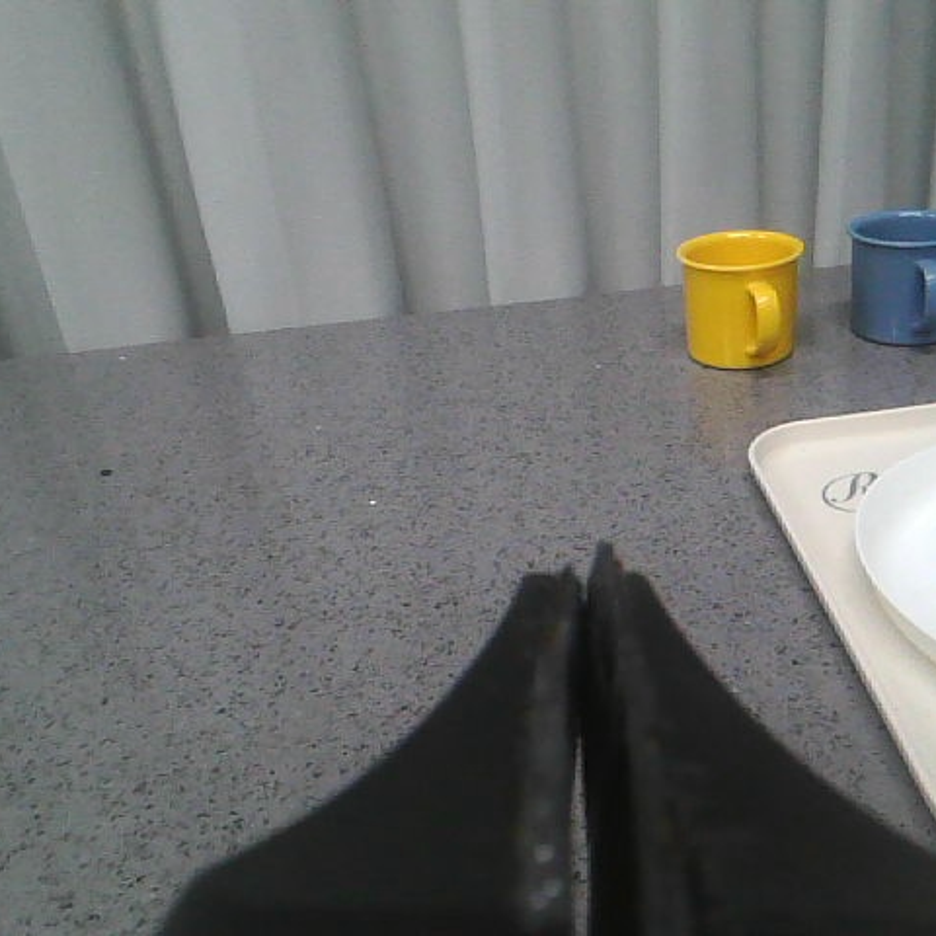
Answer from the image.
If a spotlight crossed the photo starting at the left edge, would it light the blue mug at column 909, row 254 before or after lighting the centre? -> After
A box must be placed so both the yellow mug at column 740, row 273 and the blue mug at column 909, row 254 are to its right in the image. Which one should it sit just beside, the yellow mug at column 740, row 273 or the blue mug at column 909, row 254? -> The yellow mug
